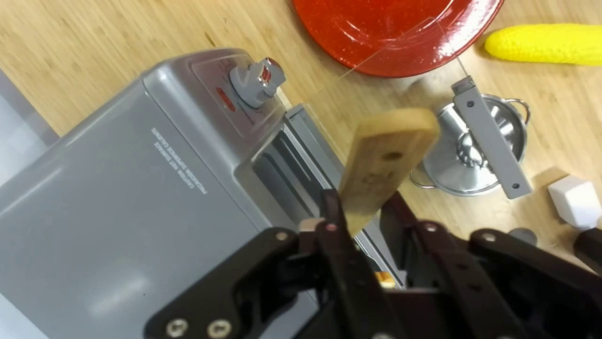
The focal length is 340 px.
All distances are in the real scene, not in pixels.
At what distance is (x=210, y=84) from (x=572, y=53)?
41.5 cm

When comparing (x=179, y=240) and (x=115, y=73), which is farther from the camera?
(x=115, y=73)

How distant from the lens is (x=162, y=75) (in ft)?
0.675

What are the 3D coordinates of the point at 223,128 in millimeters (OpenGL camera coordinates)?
(-50, 27, -222)

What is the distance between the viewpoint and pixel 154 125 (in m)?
0.207

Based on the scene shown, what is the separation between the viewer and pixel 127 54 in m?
0.436

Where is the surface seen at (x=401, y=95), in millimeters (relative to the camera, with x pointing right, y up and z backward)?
(131, 98, -448)

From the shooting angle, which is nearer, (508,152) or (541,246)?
(508,152)

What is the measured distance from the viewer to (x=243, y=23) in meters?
0.427

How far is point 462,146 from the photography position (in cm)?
40.0

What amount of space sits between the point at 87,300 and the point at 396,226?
0.715ft

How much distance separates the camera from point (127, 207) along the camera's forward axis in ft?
0.718

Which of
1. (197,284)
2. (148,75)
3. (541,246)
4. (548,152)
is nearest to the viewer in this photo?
(197,284)

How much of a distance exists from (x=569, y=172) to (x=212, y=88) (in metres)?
0.497

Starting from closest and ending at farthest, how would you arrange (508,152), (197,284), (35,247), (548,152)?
(197,284) < (35,247) < (508,152) < (548,152)

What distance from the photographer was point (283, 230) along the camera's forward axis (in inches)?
4.79

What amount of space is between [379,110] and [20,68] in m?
0.461

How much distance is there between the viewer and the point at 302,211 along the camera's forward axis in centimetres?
41.5

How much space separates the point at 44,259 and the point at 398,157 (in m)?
0.238

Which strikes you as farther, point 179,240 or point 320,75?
point 320,75

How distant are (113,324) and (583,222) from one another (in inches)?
21.66

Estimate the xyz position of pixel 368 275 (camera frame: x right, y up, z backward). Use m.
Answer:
(0.018, -0.028, -0.093)

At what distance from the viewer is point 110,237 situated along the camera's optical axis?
0.224 m
